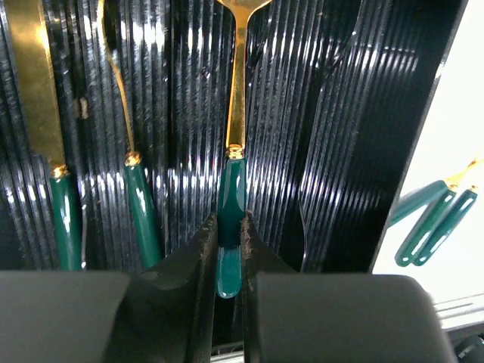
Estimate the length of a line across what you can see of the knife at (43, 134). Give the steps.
Actual size ≈ 1.6 cm
Edge pixels: (29, 137), (60, 131)
Size in the image = √((60 - 29)² + (137 - 131)²) = 32 px
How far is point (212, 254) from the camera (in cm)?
9.2
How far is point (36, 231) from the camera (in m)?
0.169
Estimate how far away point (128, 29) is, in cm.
13.8
